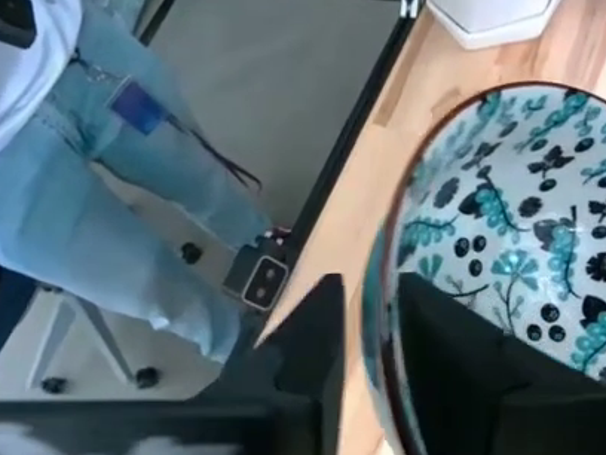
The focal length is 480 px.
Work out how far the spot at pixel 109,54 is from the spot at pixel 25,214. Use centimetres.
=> Approx. 26.0 cm
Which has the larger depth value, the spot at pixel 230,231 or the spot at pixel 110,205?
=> The spot at pixel 230,231
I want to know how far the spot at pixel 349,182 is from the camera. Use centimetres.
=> Approx. 45.9 cm
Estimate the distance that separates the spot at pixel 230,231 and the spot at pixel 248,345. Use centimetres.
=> Approx. 67.0 cm
